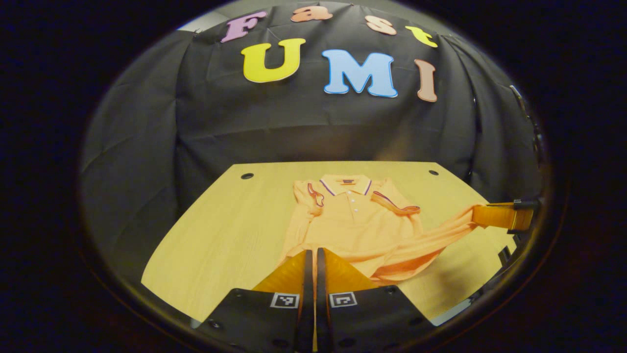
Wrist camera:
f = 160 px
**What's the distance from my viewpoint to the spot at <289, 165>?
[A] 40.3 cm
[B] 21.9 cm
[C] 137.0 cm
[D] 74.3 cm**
[D] 74.3 cm

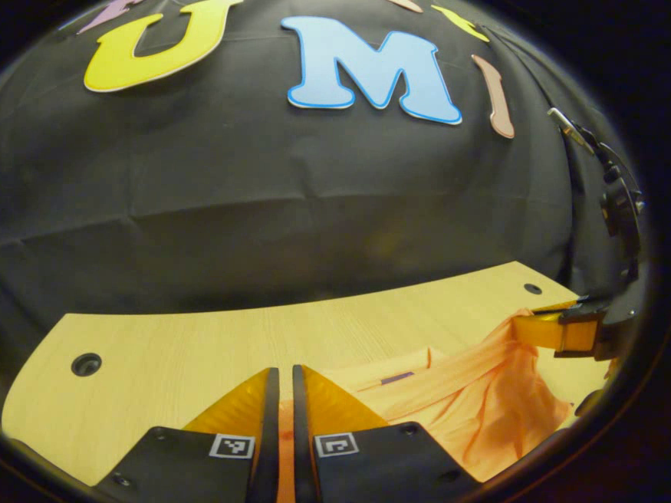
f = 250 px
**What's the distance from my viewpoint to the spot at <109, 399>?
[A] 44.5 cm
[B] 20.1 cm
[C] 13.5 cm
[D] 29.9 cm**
[C] 13.5 cm

